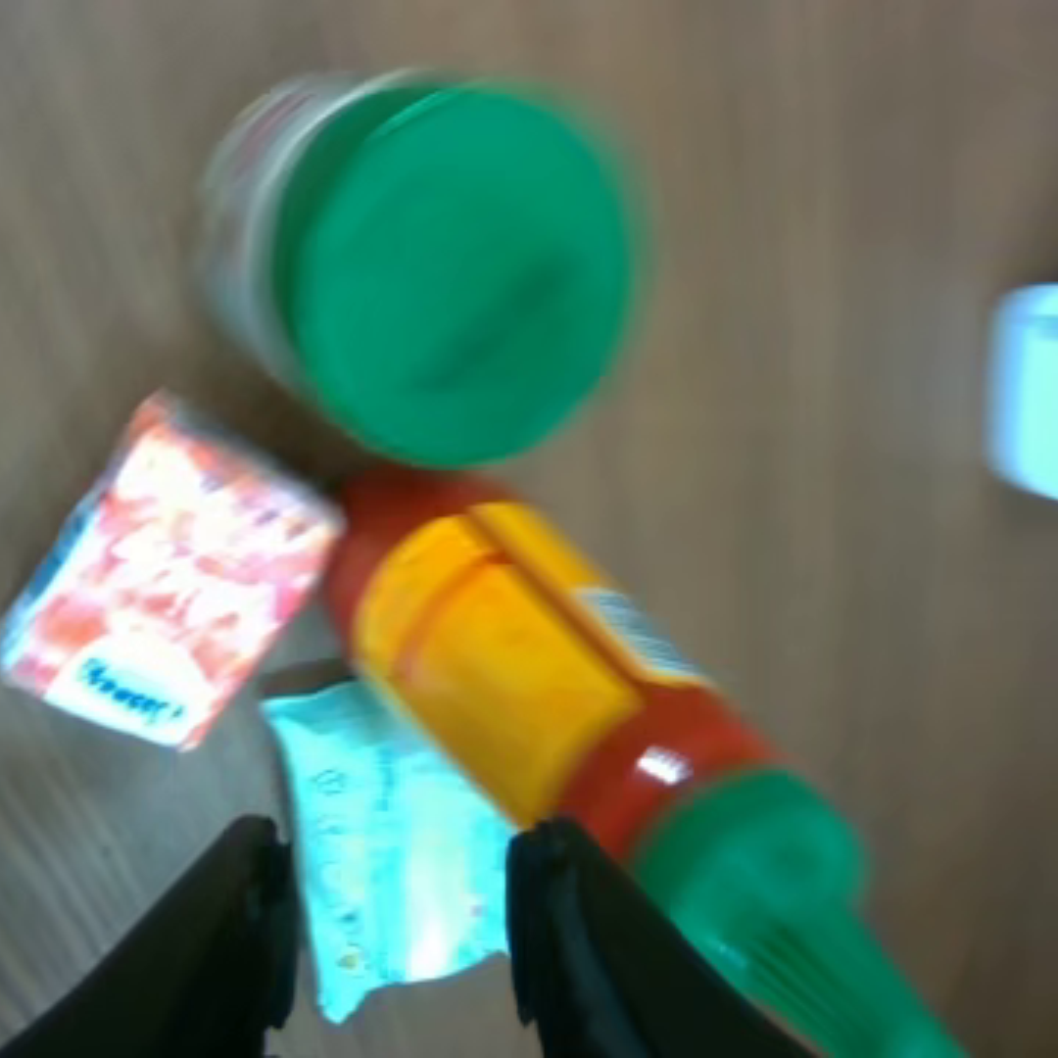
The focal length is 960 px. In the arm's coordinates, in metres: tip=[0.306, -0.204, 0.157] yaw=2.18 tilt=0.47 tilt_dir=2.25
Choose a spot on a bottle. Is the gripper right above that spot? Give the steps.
Bottle: pixel (501, 642)
Spot straight below the gripper: (102, 411)
Error right in the picture ≈ 0.058 m
Error up in the picture ≈ -0.028 m
Picture right, in the arm's axes = (cos(yaw), sin(yaw)) = (cos(2.18), sin(2.18)) = (-0.572, 0.820)
Picture up, in the arm's axes = (-sin(yaw), cos(yaw)) = (-0.820, -0.572)
Move = error right · picture right + error up · picture up = 0.058 · (-0.572, 0.820) + (-0.028) · (-0.820, -0.572) = (-0.010, 0.064) m
Target = tip + move = (0.306, -0.204) + (-0.010, 0.064) = (0.296, -0.140) m
Distance to move = √((-0.010)² + 0.064²) = 0.065 m
Lined up (within 0.02 m)? 0.065 ≥ 0.02, so no
